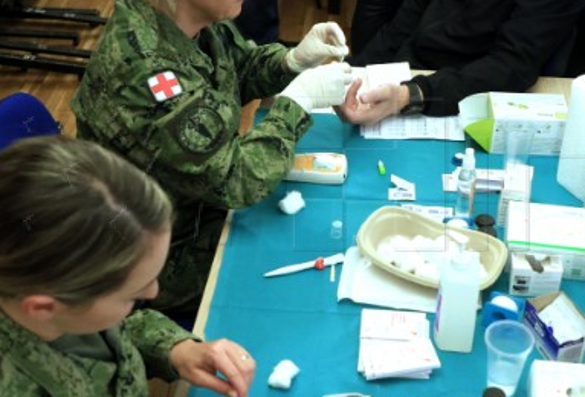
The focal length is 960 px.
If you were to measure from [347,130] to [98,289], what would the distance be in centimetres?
118

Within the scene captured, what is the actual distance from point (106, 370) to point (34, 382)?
0.45ft

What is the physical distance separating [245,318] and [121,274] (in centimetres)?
55

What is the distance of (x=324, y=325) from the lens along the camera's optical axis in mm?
1808

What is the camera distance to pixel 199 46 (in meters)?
2.25

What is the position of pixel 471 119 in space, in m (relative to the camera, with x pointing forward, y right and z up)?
(2.37, 0.45, 0.20)

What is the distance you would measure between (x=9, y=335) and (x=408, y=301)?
796 mm

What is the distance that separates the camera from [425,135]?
235 cm

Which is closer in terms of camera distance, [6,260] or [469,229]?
[6,260]

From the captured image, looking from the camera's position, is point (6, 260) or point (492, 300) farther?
point (492, 300)

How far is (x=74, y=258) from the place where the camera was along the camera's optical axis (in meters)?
1.26

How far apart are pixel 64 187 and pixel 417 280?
81cm

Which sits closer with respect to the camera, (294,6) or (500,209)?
(500,209)

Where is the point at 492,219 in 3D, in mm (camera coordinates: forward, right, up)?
(1993, 421, -44)

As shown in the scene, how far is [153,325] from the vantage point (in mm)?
1748

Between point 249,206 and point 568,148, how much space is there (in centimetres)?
74

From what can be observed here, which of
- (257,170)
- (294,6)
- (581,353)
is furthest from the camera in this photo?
(294,6)

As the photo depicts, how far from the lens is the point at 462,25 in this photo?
2.81m

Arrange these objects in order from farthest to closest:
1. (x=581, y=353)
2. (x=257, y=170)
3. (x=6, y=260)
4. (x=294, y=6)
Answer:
(x=294, y=6) > (x=257, y=170) > (x=581, y=353) > (x=6, y=260)

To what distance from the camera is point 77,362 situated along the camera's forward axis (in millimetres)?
1400

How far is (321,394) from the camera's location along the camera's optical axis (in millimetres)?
1670

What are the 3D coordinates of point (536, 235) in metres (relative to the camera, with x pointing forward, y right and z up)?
(1.89, 0.49, -0.08)

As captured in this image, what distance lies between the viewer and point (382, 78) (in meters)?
2.42
